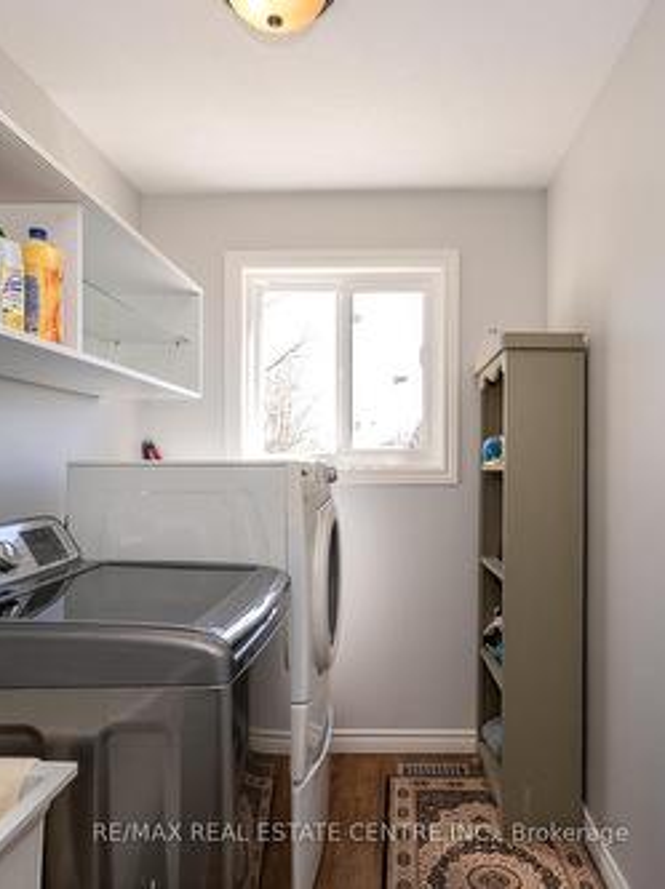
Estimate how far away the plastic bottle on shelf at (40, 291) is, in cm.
138.0
